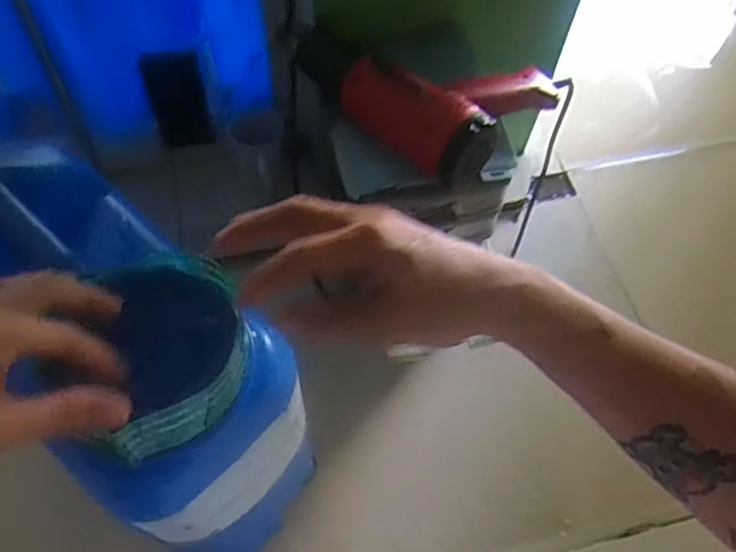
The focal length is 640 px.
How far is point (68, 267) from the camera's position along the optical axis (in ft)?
1.48

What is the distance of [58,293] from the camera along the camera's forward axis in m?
0.35

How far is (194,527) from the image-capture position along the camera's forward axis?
489mm

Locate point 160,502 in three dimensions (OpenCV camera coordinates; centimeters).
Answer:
(-14.4, 15.7, 44.2)

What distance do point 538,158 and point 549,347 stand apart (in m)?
0.69

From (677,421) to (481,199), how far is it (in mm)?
380

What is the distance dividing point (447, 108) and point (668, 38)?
102.5cm

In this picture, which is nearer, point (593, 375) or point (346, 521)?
point (593, 375)

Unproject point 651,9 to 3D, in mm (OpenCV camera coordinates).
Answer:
(639, -603, 1443)

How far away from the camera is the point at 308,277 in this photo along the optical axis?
353 millimetres

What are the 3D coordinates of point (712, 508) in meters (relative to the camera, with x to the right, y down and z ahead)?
(0.188, 0.127, 0.349)

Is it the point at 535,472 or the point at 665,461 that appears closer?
the point at 665,461

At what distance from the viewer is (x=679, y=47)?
131.6 cm

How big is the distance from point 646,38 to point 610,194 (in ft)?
1.94

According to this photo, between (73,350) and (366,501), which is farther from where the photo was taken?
(366,501)

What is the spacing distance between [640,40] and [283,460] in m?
1.30

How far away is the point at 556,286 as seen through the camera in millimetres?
349

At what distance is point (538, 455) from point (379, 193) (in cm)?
38.3

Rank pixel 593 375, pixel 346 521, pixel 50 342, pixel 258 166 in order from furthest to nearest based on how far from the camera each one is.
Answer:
pixel 258 166, pixel 346 521, pixel 593 375, pixel 50 342

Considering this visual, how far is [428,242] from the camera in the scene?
35.2cm

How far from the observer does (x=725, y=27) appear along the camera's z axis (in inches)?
48.34

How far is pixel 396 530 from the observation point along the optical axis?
0.74 m

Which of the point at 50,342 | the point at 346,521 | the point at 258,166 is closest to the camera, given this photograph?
the point at 50,342
